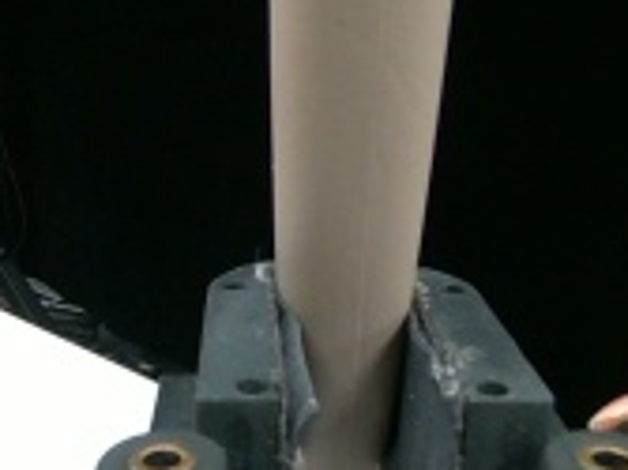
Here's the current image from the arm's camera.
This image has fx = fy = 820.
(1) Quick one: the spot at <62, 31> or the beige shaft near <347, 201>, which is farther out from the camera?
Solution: The spot at <62, 31>.
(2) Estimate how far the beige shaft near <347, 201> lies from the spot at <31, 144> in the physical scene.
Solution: Approximately 58.4 inches.
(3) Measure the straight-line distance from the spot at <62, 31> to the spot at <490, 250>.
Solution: Approximately 31.0 inches.
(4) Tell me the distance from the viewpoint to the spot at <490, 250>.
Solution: Approximately 44.4 inches.
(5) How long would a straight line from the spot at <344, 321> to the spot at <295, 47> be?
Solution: Approximately 1.2 inches.
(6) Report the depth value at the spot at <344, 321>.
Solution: Approximately 3.6 inches.
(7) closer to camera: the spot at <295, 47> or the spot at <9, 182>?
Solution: The spot at <295, 47>.
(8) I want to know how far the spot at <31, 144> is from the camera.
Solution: Approximately 57.7 inches.
